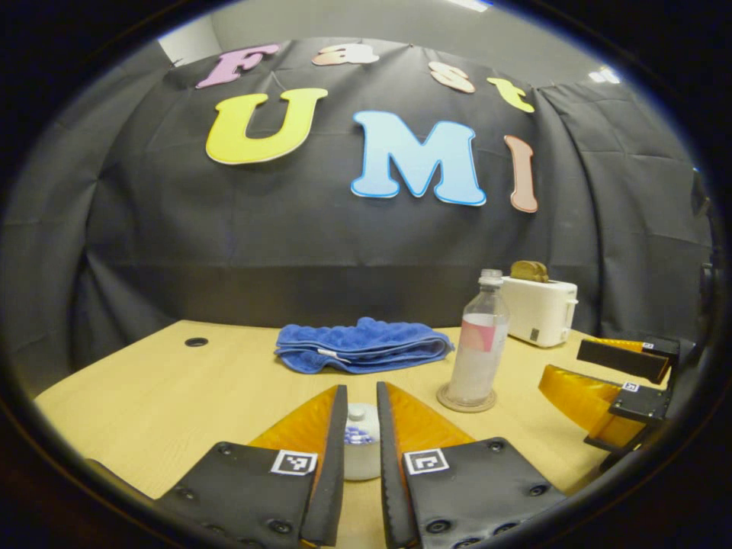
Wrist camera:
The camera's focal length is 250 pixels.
distance from camera to the folded blue towel at column 363, row 347:
17.5 in
distance from camera to the surface at column 269, row 136:
20.8 in
distance from camera to the surface at column 211, row 215:
21.0 in
distance from camera to the surface at column 295, row 229:
22.6 in
distance from camera to the surface at column 338, row 446:
2.8 in
